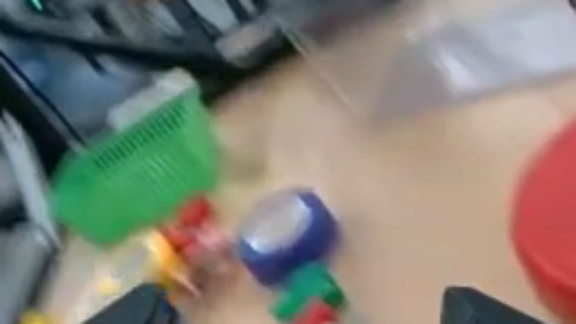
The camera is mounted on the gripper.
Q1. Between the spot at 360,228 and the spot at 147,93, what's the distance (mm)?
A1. ~535mm

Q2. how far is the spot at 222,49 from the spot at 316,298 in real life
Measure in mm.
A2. ~485mm

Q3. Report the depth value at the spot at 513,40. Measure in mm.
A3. ~499mm

